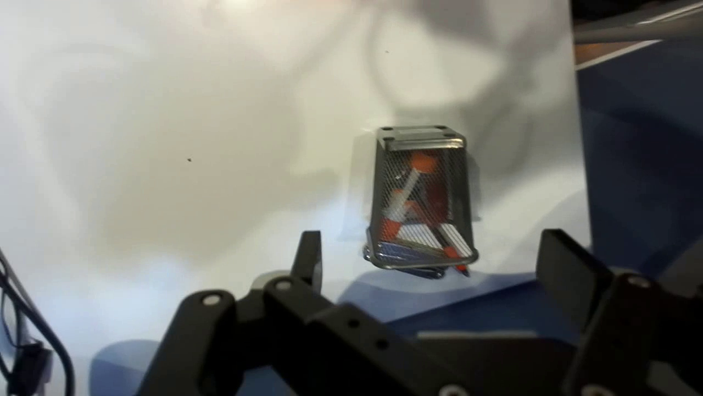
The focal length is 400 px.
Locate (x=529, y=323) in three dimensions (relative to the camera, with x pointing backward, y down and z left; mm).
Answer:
(-449, 137, -195)

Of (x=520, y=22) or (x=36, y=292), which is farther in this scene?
(x=36, y=292)

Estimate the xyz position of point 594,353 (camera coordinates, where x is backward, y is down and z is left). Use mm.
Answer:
(-80, 30, -47)

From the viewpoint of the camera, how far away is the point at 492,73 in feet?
1.234

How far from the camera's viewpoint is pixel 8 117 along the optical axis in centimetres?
37.5

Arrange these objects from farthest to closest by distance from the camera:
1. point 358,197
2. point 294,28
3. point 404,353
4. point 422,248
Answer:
point 358,197, point 422,248, point 294,28, point 404,353

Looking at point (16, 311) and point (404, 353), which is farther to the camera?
point (16, 311)

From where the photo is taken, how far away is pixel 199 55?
0.356 meters

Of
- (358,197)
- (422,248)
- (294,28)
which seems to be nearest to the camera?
(294,28)

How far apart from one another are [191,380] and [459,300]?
47.1cm

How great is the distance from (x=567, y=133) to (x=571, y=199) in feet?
0.265

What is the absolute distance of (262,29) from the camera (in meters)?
0.349

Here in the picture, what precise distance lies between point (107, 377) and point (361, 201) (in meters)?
0.429

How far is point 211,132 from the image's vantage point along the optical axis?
389mm

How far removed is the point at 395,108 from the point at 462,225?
0.128 meters

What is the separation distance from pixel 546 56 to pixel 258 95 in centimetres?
26.8

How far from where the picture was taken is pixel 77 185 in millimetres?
410

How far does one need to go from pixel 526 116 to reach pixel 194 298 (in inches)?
14.78

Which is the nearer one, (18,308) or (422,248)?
(422,248)

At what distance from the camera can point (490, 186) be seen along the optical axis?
434mm

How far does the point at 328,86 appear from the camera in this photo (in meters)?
0.374

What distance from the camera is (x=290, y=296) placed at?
11.1 centimetres

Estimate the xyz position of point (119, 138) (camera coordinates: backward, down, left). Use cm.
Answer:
(-38.8, -5.9, 22.6)
